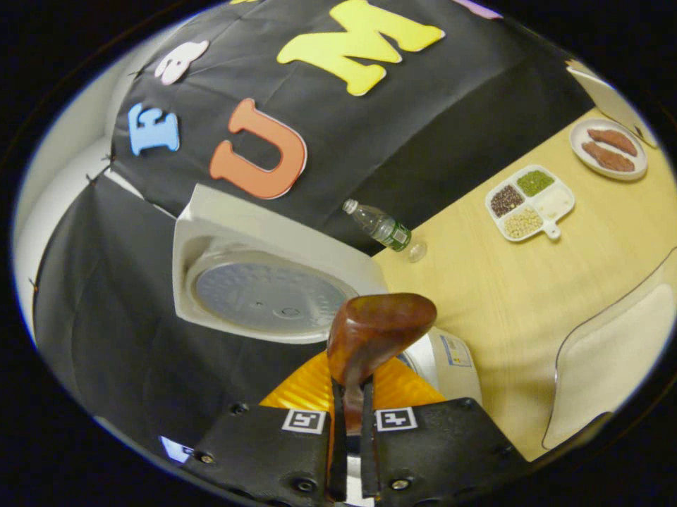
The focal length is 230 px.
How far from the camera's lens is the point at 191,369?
2.266 ft

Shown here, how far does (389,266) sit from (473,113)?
54.0 cm

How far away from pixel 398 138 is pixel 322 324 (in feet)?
1.66

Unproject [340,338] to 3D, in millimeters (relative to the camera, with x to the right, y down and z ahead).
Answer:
(1, 34, 74)

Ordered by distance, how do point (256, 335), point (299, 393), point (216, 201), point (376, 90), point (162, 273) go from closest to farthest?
point (299, 393), point (216, 201), point (256, 335), point (376, 90), point (162, 273)

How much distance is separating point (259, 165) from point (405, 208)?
1.469ft

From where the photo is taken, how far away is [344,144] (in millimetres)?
527

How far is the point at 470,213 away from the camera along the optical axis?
462 mm

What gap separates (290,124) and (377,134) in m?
0.23

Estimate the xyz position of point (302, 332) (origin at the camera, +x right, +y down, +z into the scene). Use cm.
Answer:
(-5.2, 12.8, 30.3)

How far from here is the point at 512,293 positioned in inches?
10.89

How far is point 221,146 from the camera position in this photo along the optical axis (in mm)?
554

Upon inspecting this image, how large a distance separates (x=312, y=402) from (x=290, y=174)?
63.6 centimetres

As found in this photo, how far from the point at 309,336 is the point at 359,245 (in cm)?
48.3

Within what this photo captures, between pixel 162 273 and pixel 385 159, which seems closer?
pixel 385 159

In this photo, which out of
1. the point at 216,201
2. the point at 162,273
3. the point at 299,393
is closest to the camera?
the point at 299,393

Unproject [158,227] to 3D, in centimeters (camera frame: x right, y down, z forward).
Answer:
(-61.2, -10.3, 58.1)

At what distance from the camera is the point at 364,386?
89 millimetres

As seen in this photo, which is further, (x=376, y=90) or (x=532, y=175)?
(x=376, y=90)

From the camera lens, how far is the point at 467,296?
0.35 metres

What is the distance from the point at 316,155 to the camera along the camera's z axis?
561 mm

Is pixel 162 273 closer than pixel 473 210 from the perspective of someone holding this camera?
No

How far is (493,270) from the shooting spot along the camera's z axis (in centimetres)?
33.3
